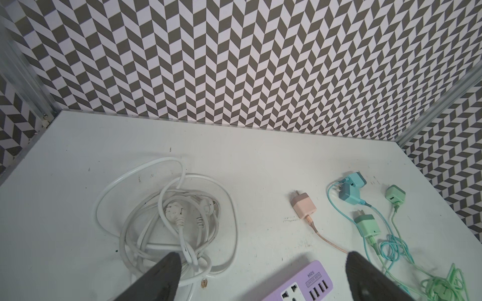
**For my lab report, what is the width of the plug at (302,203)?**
about 1.8 inches

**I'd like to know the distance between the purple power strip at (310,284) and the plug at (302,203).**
about 6.0 inches

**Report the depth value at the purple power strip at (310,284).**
about 11.3 inches

